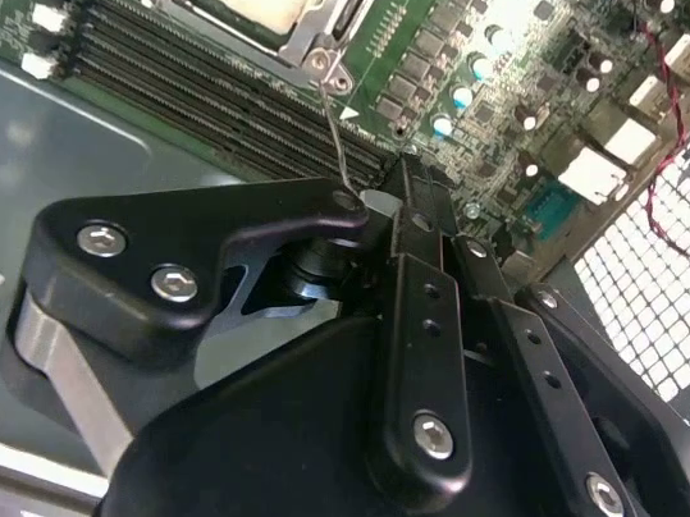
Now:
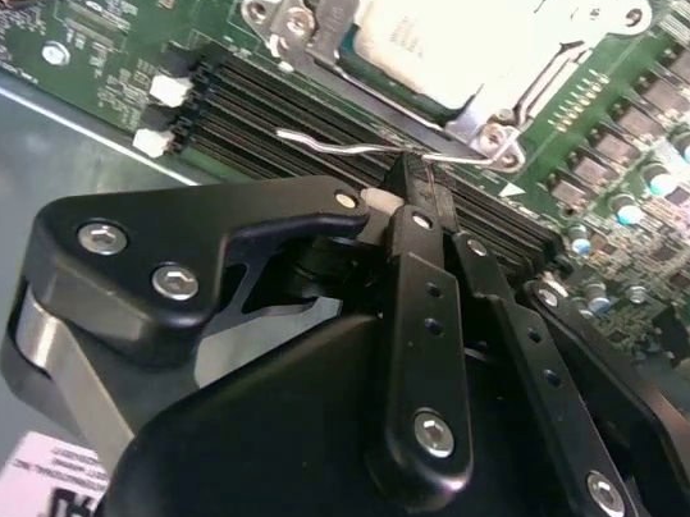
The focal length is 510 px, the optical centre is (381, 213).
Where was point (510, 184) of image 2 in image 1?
[346, 108]
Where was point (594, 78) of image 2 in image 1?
[395, 10]
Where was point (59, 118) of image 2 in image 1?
out of view
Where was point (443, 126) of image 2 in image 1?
[277, 51]
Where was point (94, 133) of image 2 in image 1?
out of view
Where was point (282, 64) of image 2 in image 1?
[143, 1]
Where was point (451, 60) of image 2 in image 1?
out of view
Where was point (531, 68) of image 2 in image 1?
out of view
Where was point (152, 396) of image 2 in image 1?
on the gripper
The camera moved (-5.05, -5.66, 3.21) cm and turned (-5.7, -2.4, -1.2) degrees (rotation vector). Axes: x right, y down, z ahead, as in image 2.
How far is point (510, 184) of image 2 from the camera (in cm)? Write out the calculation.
Same point in image 1: (346, 108)
Lens distortion: small
With the camera's turn undone = (346, 108) rotated by (5.7, 2.4, 1.2) degrees = (370, 54)
Disparity in x = 370 − 510 = -140 px
Pixels from centre = 370 − 381 = -11 px
Depth = (focal length × move right − pixels from centre × move ahead) ÷ disparity = (510 × (-5.05) − (-11) × 3.21) ÷ (-140) = (-2575.5 − (-35.31)) ÷ (-140) = -2540.19 ÷ (-140) = 18.1 cm
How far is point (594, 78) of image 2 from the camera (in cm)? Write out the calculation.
Same point in image 1: (395, 10)
Lens distortion: small
With the camera's turn undone = (395, 10) rotated by (5.7, 2.4, 1.2) degrees = (423, -51)
Disparity in x = 423 − 594 = -171 px
Pixels from centre = 423 − 381 = 42 px
Depth = (focal length × move right − pixels from centre × move ahead) ÷ disparity = (510 × (-5.05) − 42 × 3.21) ÷ (-171) = (-2575.5 − 134.82) ÷ (-171) = -2710.32 ÷ (-171) = 15.8 cm
